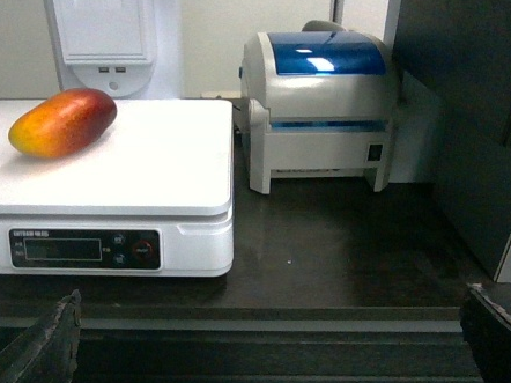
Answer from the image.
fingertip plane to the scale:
311 mm
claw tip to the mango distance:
393 mm
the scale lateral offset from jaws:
150 mm to the left
